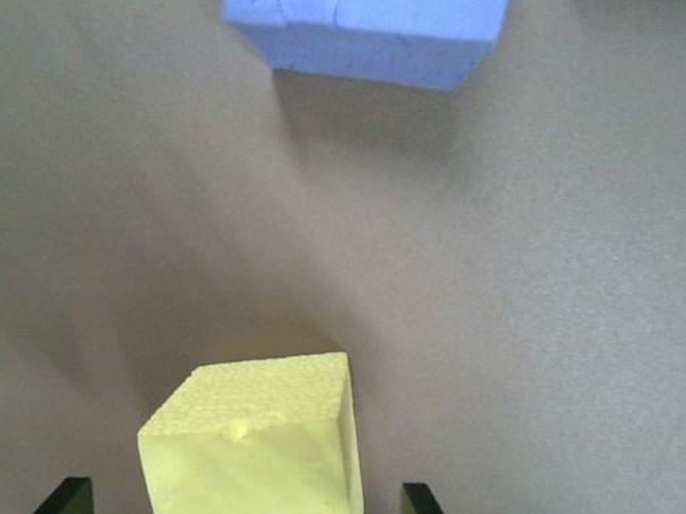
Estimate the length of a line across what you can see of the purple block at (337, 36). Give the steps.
Real size ≈ 6.0 cm
Edge pixels: (244, 36), (497, 36)
Apparent size = 497 − 244 = 253 px
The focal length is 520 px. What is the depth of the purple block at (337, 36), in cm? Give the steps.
Distance = focal length × real size / apparent size = 520 × 6.0 / 253 = 12.3 cm
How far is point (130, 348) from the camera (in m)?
0.207
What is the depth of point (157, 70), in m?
0.180
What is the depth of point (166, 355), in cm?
20.5
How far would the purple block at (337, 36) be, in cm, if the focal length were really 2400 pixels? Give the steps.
Distance = focal length × real size / apparent size = 2400 × 6.0 / 253 = 56.9 cm
